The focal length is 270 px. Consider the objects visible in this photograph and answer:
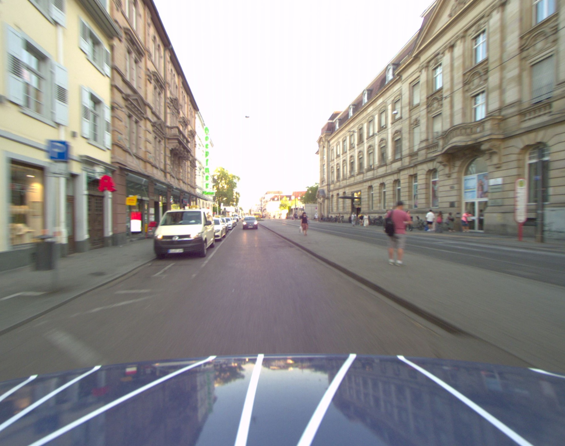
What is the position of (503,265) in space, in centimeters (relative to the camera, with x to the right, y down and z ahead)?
(663, 128, 888)

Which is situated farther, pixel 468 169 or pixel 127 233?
pixel 468 169

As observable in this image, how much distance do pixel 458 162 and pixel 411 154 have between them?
7037 millimetres

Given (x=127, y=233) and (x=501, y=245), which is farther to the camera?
(x=127, y=233)

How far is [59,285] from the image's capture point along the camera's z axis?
630 cm

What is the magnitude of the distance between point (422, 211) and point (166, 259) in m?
23.9

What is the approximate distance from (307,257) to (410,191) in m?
22.8

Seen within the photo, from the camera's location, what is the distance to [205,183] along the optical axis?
4253 centimetres

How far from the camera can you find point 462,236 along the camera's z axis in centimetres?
1892

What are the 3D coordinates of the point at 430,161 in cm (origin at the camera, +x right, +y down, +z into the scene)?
(1307, -554, 2546)

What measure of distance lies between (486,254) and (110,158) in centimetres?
1662

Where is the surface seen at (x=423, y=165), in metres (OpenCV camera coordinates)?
(13.01, -5.46, 26.59)

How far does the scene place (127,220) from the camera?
14.0 meters

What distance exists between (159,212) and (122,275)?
12262mm

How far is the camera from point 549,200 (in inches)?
636

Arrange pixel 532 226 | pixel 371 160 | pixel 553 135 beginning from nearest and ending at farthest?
pixel 553 135, pixel 532 226, pixel 371 160

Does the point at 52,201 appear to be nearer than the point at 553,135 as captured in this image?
Yes

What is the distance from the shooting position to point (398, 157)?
33.0m

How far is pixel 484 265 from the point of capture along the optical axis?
8720 millimetres

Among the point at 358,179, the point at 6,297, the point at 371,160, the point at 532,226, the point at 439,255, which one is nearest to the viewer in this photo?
the point at 6,297

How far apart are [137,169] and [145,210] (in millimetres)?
2531

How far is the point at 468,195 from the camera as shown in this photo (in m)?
22.1

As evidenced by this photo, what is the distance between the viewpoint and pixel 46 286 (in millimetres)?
6184
